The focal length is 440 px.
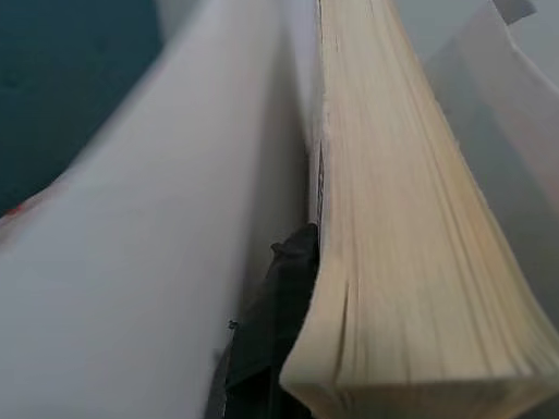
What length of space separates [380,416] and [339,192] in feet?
0.11

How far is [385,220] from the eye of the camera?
0.07 meters

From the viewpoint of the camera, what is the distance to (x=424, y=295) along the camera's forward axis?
6.1 cm

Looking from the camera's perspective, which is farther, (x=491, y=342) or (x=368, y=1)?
(x=368, y=1)

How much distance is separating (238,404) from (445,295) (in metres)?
0.03

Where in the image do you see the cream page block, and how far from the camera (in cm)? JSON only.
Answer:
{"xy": [404, 202], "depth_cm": 6.8}

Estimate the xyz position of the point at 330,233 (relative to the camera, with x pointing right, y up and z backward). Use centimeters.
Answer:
(0.8, -0.3, -6.6)

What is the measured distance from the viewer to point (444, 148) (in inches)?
2.95

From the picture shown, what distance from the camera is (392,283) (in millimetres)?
62

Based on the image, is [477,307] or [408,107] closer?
[477,307]

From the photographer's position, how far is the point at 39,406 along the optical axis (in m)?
0.10

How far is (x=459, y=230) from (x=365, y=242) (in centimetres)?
1.4

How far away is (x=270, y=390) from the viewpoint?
0.06m

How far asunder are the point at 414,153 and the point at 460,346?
0.104 ft

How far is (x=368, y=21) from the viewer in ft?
0.32

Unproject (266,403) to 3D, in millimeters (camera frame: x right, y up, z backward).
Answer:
(-2, -27, -63)

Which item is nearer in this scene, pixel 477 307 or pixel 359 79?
pixel 477 307

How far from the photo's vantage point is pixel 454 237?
0.07m
